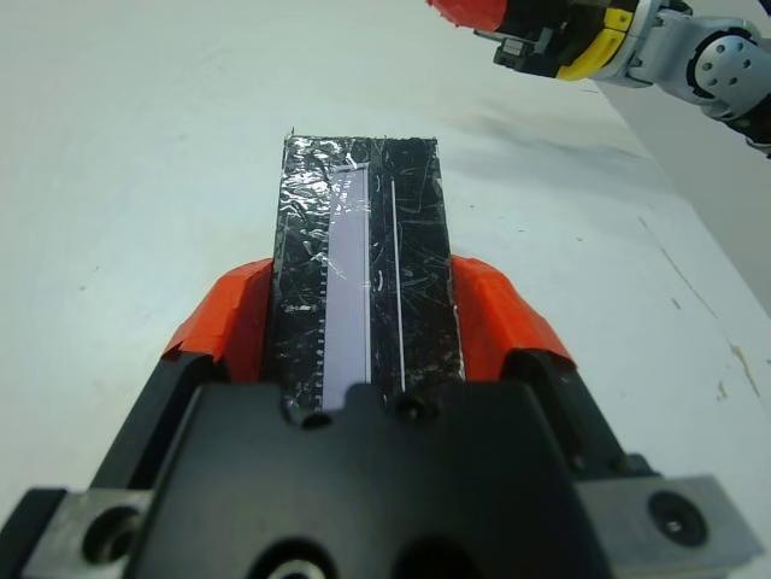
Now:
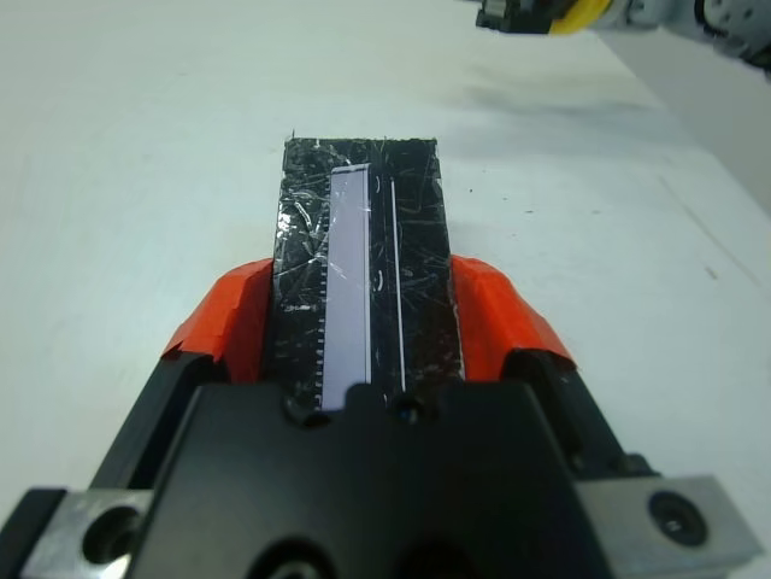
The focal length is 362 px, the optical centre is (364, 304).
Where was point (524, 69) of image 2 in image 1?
[530, 107]
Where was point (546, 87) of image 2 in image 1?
[547, 126]
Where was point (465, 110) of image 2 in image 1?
[473, 136]
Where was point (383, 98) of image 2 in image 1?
[400, 115]
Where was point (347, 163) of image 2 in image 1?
moved
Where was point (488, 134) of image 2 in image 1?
[492, 160]
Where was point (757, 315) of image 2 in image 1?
[713, 342]
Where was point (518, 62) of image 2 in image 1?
[525, 100]
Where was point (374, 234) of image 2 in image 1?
moved
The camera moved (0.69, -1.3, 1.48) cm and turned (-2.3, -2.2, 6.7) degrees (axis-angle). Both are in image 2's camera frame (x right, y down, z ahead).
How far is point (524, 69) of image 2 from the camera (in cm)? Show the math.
Match in image 1: (530, 107)
Lens distortion: small
Without the rotation = (530, 107) rotated by (2.3, 2.2, -6.7) degrees = (525, 64)
Disparity in y = 64 - 69 = -5 px, too small to triangulate
Depth by eye: about 30.5 cm
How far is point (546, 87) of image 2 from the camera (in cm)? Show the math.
Match in image 1: (547, 126)
Lens distortion: small
Without the rotation = (547, 126) rotated by (2.3, 2.2, -6.7) degrees = (545, 82)
Disparity in y = 82 - 87 = -5 px, too small to triangulate
Depth by eye: about 28.4 cm
